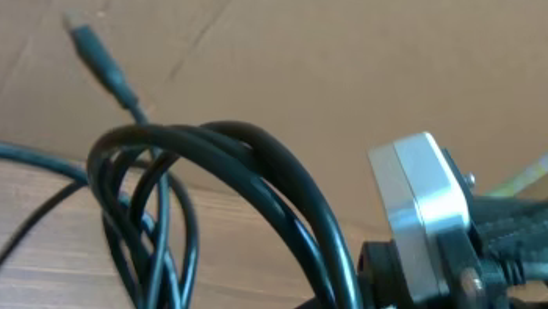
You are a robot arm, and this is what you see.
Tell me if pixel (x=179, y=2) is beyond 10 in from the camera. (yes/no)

Yes.

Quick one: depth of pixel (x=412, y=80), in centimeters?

About 70.0 cm.

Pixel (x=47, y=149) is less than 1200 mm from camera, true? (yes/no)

Yes.

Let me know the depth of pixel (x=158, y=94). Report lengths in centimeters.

About 65.1 cm.

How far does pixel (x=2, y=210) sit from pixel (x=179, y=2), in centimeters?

About 30.0 cm.

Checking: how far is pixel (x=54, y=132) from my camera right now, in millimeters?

About 667 mm.

